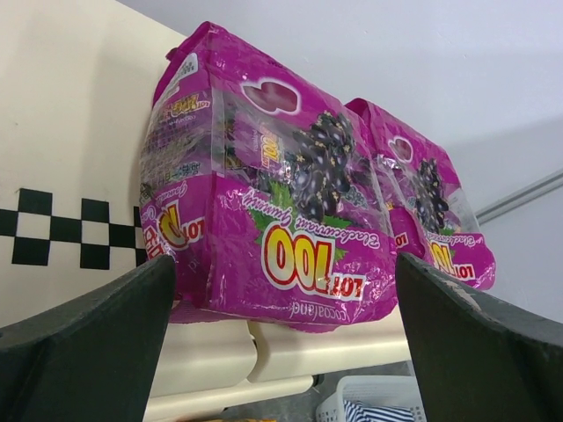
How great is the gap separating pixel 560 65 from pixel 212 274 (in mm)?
685

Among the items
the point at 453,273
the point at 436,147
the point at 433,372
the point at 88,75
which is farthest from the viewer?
the point at 436,147

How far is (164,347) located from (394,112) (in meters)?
0.574

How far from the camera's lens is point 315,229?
7.57 inches

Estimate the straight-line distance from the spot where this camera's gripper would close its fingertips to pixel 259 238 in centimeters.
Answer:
2.3

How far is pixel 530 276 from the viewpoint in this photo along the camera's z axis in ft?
2.799

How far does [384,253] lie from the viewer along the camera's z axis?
0.714ft

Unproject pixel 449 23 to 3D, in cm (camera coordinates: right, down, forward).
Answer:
(22.8, -25.5, 50.9)

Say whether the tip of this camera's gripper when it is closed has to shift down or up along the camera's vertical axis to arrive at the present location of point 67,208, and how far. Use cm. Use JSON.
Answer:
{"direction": "up", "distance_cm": 2.0}

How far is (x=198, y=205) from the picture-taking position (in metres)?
0.157

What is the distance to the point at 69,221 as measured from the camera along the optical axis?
0.174 meters

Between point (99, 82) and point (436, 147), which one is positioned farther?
point (436, 147)

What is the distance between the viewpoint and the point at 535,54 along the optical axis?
563 millimetres

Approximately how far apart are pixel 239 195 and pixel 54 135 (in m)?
0.102

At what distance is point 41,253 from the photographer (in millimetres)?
160

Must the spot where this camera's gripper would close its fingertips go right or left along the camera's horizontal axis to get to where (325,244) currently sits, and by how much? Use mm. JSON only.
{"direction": "right", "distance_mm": 22}

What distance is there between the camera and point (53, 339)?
2.85 inches

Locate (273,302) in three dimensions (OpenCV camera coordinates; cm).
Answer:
(-0.4, 4.0, 16.5)

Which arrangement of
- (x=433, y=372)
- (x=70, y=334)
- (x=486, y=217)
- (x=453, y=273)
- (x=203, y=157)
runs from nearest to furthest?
1. (x=70, y=334)
2. (x=433, y=372)
3. (x=203, y=157)
4. (x=453, y=273)
5. (x=486, y=217)

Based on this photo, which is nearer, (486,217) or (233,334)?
(233,334)

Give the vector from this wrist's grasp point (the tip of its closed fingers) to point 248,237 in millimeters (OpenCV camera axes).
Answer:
(-15, -8, 16)

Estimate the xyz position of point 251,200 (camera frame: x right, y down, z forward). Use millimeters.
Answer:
(-13, -4, 169)

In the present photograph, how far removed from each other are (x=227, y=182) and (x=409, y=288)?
0.085 metres

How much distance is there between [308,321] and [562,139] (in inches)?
31.55

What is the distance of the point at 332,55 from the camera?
0.532 metres

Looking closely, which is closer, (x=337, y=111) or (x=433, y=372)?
(x=433, y=372)

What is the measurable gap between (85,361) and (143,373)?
0.036 meters
